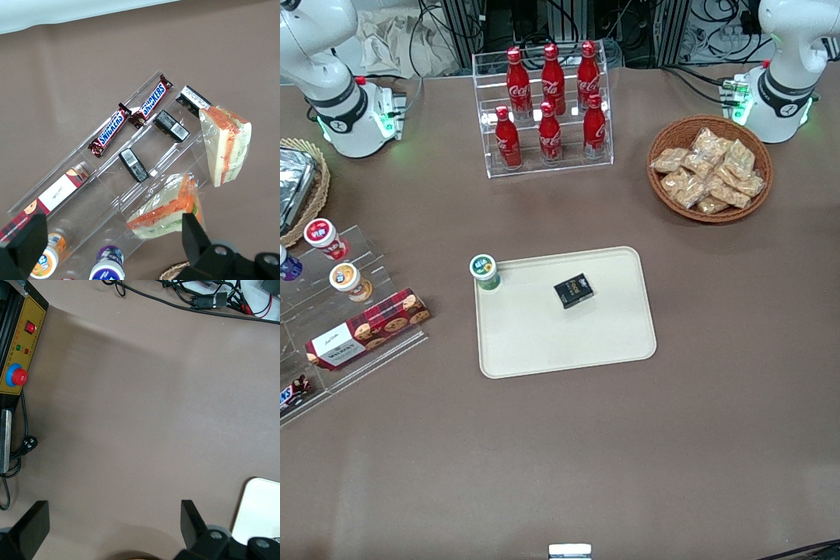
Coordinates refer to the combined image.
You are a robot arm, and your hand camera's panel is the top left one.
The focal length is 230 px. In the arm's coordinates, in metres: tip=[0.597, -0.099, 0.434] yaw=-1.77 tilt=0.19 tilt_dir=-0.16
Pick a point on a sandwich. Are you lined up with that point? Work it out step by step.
Sandwich: pixel (225, 145)
Going straight down, the gripper lands at: (128, 173)
Gap right in the image ≈ 0.154 m
Gap up in the image ≈ 0.050 m
Image right, in the arm's axes = (cos(yaw), sin(yaw)) = (cos(-1.77), sin(-1.77)) = (-0.198, -0.980)
Image up, in the arm's axes = (-sin(yaw), cos(yaw)) = (0.980, -0.198)
Move = gap right × image right + gap up × image up = 0.154 × (-0.198, -0.980) + 0.050 × (0.980, -0.198) = (0.019, -0.161) m
New position = tip + move = (0.597, -0.099) + (0.019, -0.161) = (0.616, -0.260) m
Length of the move = √(0.019² + (-0.161)²) = 0.162 m
Lined up (within 0.02 m)? 0.162 ≥ 0.02, so no
